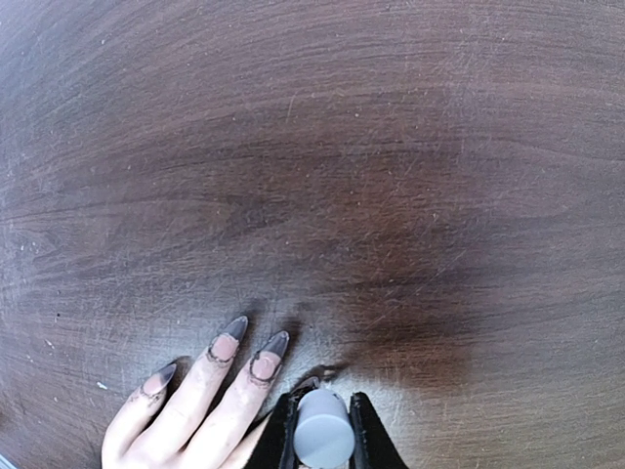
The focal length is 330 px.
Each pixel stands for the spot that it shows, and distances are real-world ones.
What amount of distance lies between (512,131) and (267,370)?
0.440 feet

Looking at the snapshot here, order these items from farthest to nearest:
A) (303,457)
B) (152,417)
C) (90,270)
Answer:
(90,270) > (152,417) > (303,457)

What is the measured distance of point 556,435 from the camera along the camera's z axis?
106 mm

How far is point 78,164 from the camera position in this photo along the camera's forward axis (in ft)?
0.539

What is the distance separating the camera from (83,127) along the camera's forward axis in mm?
164

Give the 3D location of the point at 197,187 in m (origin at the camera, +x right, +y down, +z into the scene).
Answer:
(-0.054, -0.021, 0.144)

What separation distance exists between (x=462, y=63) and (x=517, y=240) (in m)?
0.076

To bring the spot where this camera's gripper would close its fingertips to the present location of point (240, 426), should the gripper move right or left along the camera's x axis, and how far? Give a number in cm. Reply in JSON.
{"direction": "left", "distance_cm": 3.3}

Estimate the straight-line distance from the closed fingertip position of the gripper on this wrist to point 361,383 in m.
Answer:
0.040

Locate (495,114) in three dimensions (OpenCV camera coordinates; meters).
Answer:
(0.072, -0.047, 0.115)

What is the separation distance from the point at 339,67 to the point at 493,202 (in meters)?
0.084

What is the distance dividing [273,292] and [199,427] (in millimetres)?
72

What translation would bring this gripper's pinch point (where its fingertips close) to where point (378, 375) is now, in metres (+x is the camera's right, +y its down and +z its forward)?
(0.023, 0.004, 0.034)

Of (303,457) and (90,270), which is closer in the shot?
(303,457)

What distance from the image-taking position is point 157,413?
0.139 metres

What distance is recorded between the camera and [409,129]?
123mm

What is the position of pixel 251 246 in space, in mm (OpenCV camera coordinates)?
(-28, 6, 138)

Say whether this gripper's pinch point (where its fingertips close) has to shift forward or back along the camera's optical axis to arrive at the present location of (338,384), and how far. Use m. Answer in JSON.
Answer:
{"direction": "forward", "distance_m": 0.037}

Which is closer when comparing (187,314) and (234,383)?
(234,383)

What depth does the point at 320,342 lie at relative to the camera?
13.1cm

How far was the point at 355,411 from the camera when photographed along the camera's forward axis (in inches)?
2.91

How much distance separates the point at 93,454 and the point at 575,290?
12.52 inches

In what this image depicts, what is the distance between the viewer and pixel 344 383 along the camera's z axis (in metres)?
0.129

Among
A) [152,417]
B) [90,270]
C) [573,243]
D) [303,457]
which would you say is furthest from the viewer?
[90,270]

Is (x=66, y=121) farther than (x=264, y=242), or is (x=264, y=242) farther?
(x=66, y=121)

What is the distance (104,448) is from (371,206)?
194 millimetres

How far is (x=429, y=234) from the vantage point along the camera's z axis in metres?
0.122
